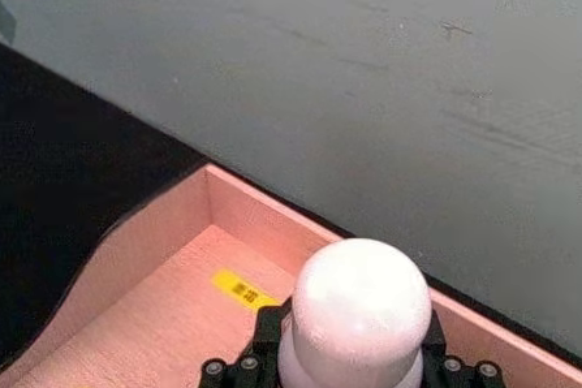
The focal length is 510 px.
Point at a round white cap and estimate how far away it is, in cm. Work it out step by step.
Position in the image: (360, 298)
Endpoints: (293, 318), (429, 318)
Size in the image = 429 − 293 = 136 px
True size ≈ 3.2 cm
Depth = focal length × true size / size in the image = 510 × 3.2 / 136 = 12.0 cm
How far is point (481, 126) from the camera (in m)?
0.343
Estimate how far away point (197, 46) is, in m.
0.473
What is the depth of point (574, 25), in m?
0.276
